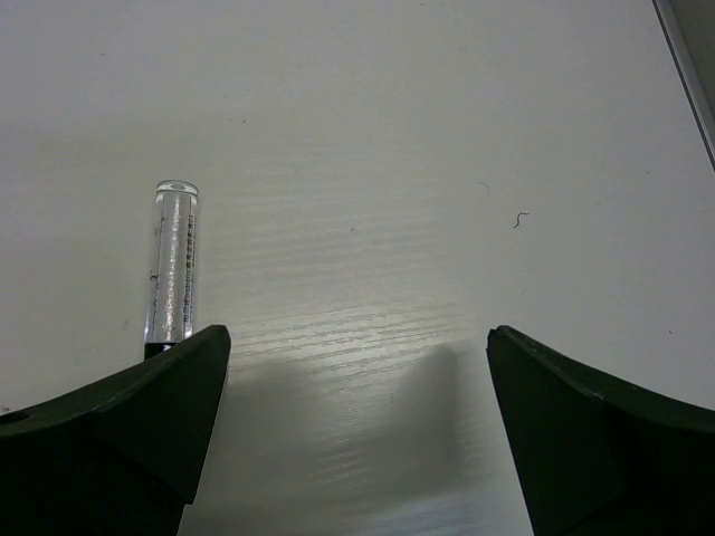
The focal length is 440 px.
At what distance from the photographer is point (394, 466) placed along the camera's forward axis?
154 millimetres

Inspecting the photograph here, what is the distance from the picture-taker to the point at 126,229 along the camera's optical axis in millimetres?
154

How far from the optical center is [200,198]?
16.3 cm

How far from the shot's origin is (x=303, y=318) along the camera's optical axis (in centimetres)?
16.0

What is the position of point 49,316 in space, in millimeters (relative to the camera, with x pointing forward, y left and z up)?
(142, 103, -14)

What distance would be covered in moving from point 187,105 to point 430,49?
0.113 m

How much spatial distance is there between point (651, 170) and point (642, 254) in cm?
4.7

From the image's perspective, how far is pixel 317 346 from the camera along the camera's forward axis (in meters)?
0.159

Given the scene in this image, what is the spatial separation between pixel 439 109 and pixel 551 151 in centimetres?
5.7

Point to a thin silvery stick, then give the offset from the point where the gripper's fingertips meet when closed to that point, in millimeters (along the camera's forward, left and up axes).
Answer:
(174, 262), offset (6, 65, 25)

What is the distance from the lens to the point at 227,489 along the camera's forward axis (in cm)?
14.1

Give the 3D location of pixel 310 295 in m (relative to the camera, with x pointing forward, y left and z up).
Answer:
(0.163, 0.021, -0.008)

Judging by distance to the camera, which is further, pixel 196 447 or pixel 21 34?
pixel 21 34

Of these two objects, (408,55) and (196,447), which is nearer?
(196,447)

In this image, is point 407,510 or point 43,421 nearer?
point 43,421

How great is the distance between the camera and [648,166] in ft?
0.711

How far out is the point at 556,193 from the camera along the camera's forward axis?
7.87 inches

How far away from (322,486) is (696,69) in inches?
11.52
